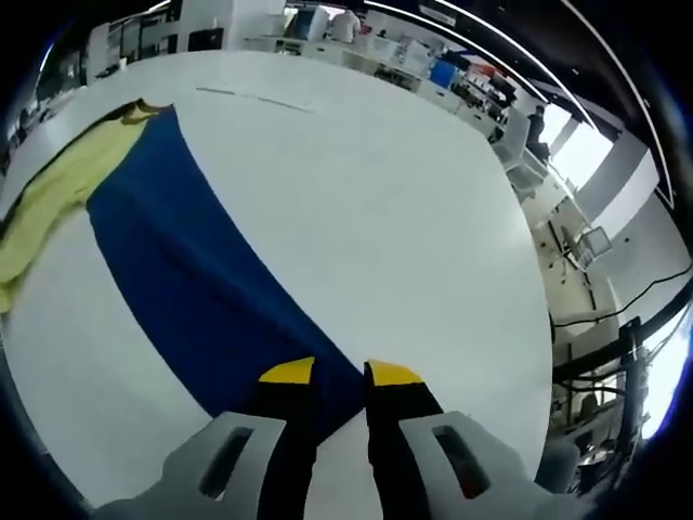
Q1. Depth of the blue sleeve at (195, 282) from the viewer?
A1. Approximately 5.0 inches.

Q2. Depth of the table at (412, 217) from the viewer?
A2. Approximately 9.0 inches.

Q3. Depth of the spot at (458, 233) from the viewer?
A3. Approximately 9.4 inches.

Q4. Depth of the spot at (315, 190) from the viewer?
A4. Approximately 8.3 inches.

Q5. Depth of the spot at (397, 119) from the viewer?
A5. Approximately 15.7 inches.

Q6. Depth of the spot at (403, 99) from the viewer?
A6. Approximately 21.1 inches.

